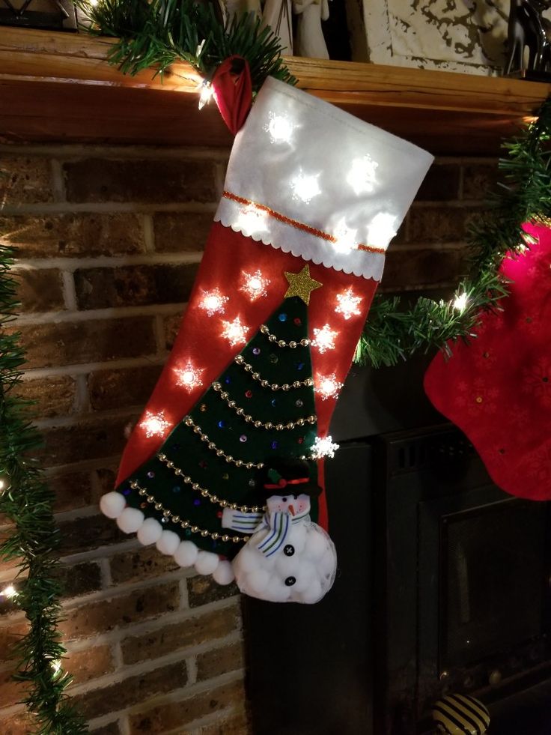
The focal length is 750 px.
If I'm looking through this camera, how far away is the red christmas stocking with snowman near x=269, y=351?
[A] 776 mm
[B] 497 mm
[A] 776 mm
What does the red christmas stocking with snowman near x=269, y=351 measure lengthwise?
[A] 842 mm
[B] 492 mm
[B] 492 mm
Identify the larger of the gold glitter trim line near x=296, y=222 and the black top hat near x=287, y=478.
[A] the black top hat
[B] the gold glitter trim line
[B] the gold glitter trim line
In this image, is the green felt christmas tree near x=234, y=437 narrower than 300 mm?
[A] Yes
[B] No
[A] Yes
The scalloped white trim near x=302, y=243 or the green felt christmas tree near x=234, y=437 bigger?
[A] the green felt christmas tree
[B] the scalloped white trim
[A] the green felt christmas tree
